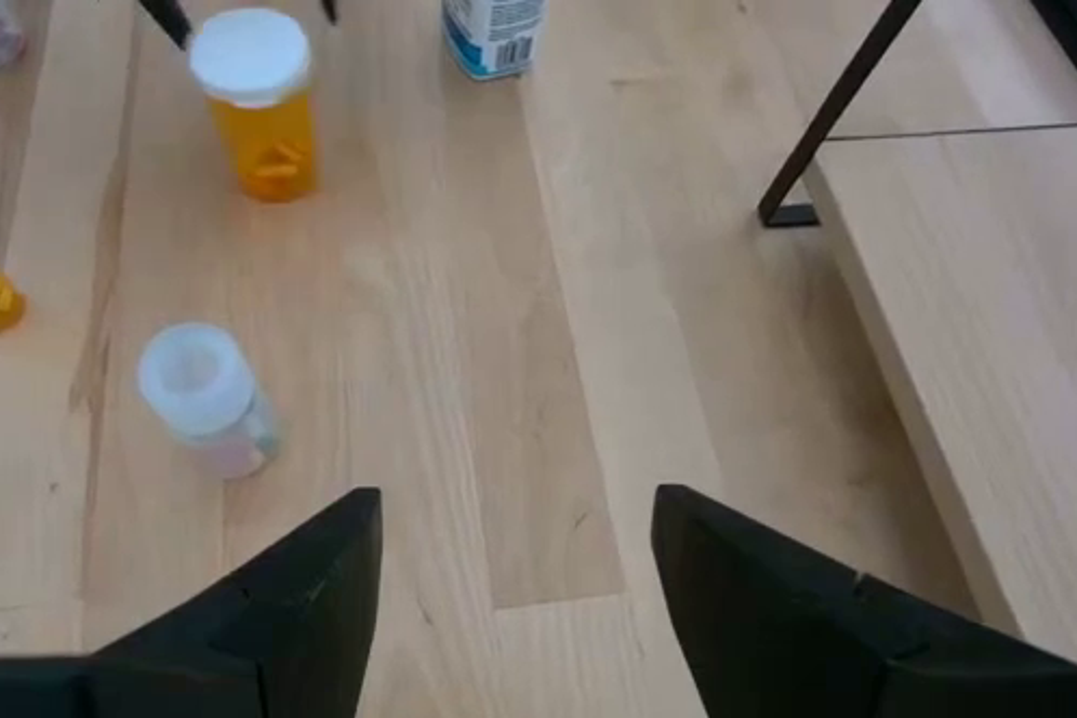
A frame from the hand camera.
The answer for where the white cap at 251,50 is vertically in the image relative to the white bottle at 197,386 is up.
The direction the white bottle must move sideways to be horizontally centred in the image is right.
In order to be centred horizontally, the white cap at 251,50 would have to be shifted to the right.
